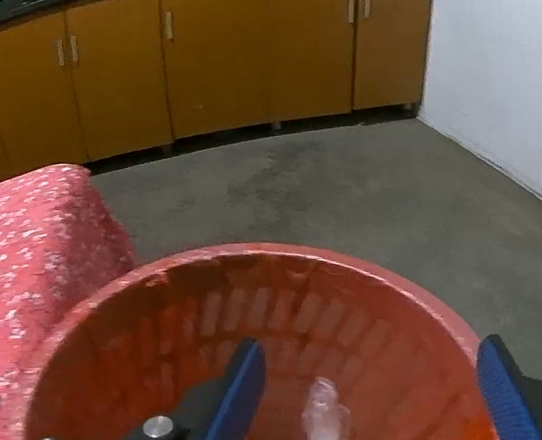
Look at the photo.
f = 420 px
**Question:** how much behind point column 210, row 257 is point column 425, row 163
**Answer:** 1.20 meters.

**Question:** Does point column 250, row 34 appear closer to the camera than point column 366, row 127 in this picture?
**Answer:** Yes.

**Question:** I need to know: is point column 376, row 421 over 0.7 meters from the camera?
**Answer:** No.

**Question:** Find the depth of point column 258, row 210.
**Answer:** 1.32 meters.

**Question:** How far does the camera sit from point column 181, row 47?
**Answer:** 1.49 meters.

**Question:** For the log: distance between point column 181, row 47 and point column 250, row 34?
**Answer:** 0.27 meters.

